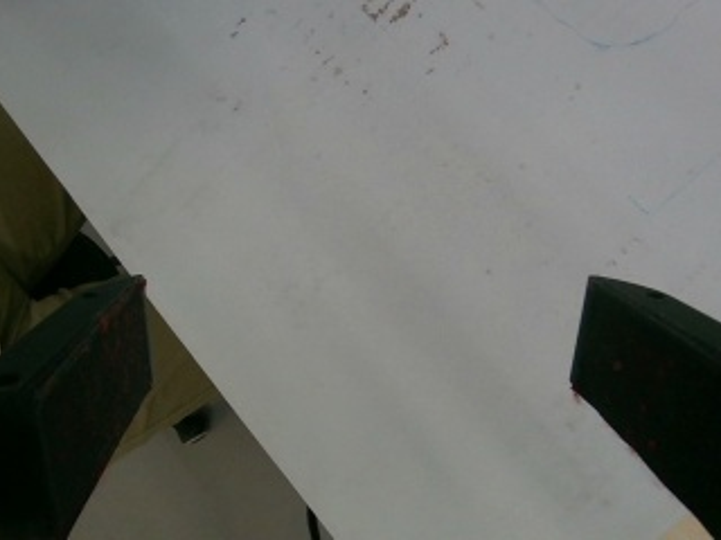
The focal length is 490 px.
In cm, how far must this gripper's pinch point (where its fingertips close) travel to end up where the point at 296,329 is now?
21.0

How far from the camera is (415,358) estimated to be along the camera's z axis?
0.309 metres

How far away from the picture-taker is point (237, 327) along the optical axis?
1.046ft

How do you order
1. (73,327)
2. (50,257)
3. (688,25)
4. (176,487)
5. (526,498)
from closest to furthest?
(73,327)
(526,498)
(688,25)
(50,257)
(176,487)

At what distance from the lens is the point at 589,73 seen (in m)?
0.323

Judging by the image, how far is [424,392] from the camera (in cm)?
30.7

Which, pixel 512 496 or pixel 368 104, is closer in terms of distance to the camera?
pixel 512 496

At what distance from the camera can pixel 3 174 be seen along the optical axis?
0.487 meters

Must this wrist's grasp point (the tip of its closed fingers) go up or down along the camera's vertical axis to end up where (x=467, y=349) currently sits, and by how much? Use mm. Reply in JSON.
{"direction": "down", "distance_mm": 41}

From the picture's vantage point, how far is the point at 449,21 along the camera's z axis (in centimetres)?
33.2

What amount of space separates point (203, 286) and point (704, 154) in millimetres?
322

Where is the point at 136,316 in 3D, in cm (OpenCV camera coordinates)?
(-4.1, 0.9, 8.7)

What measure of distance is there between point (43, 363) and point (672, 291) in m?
0.331

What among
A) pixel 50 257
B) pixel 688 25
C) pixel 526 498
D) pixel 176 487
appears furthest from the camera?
pixel 176 487

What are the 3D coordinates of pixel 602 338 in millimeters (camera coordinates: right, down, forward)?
(45, 13, 95)

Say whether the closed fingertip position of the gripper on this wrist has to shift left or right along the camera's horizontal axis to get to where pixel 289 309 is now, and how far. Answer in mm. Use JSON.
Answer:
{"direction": "left", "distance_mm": 45}

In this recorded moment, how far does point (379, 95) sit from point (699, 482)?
0.296 metres

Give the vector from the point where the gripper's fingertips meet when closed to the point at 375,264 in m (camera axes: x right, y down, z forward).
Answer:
(0.011, -0.012, 0.205)

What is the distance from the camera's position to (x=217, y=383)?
0.316 metres

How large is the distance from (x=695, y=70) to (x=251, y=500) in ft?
3.277

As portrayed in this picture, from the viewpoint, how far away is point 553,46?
0.327 metres

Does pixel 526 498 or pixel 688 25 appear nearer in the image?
pixel 526 498

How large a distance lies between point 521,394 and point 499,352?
0.028m

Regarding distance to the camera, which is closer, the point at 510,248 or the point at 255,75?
the point at 510,248

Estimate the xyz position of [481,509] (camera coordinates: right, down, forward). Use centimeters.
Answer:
(7.1, 14.3, 29.7)

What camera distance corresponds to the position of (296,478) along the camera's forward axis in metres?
0.306

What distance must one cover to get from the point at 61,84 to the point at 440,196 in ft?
0.965
